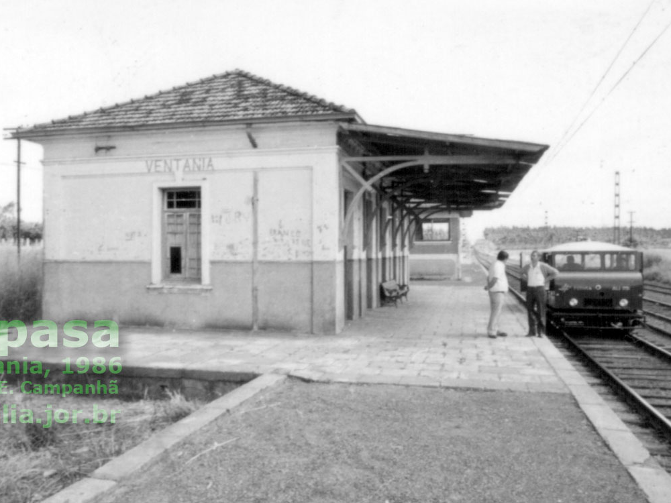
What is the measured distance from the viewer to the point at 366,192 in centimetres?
1439

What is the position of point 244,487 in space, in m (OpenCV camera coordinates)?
(-0.59, 1.54, 4.18)

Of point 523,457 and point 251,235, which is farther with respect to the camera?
point 251,235

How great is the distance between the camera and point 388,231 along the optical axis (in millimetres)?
18993

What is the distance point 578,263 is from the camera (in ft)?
42.5

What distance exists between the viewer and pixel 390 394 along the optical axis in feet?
22.1

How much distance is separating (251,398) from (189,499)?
237cm

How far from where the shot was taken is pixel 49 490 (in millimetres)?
4700

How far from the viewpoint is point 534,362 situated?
8.63 metres

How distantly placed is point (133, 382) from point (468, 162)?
6.42 meters

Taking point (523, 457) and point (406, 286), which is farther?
point (406, 286)

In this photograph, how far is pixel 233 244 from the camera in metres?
11.3

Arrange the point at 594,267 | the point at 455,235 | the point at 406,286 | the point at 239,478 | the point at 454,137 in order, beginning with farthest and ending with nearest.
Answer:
the point at 455,235 → the point at 406,286 → the point at 594,267 → the point at 454,137 → the point at 239,478

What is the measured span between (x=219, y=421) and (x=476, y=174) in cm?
1014

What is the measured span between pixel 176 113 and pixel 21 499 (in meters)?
8.24

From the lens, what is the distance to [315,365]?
8160 millimetres

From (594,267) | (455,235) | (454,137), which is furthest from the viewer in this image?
(455,235)

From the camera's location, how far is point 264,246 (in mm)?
11210

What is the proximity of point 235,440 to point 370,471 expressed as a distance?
4.00 feet

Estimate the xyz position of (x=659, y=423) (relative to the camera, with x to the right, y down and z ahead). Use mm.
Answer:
(3168, 1685, 6427)

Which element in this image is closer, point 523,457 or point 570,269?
point 523,457

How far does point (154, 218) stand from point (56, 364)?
4.04m

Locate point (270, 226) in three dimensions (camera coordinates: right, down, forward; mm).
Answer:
(-1122, -436, 11159)
